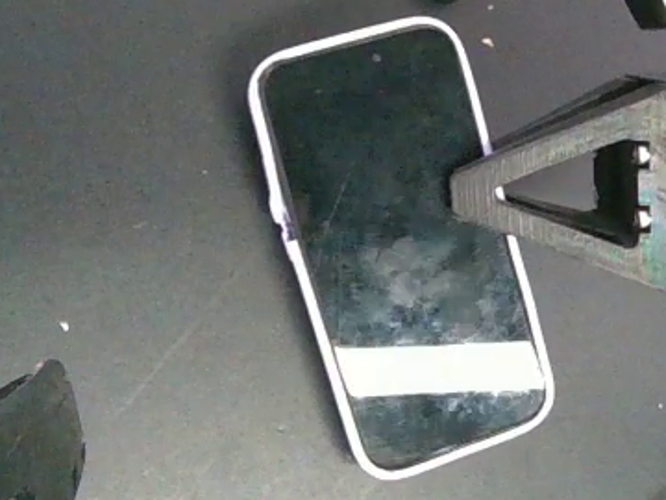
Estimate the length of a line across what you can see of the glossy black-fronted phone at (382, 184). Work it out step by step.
Real size ≈ 15.4 cm
Endpoints: (342, 36), (457, 457)
Size in pixels = √((457 − 342)² + (457 − 36)²) = 436 px
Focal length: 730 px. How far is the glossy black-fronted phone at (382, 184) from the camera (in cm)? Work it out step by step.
Depth = focal length × real size ÷ size in pixels = 730 × 15.4 ÷ 436 = 25.8 cm
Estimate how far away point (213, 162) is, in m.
0.243
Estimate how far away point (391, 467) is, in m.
0.250
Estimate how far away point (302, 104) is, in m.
0.244
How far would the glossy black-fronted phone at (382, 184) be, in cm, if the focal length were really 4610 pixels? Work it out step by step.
Depth = focal length × real size ÷ size in pixels = 4610 × 15.4 ÷ 436 = 162.8 cm
